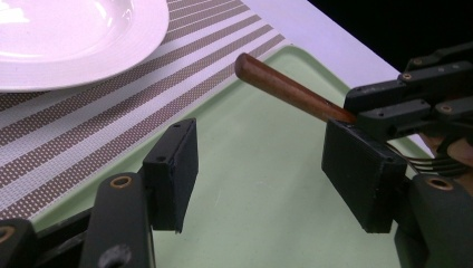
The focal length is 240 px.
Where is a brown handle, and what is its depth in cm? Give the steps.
Pixel: (253, 72)
Edges: (288, 103), (299, 84)
Apparent size = √((299 − 288)² + (103 − 84)²) = 22 px
Real size ≈ 1.2 cm
Depth = focal length × real size ÷ apparent size = 240 × 1.2 ÷ 22 = 13.1 cm
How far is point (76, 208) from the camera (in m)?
0.14
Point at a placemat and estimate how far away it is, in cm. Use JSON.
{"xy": [73, 128], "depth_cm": 16.5}
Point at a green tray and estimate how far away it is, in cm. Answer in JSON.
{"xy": [270, 219], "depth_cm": 18.5}
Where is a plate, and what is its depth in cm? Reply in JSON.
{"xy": [74, 41], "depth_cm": 19.3}
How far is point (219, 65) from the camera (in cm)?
26.3
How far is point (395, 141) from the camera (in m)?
0.31
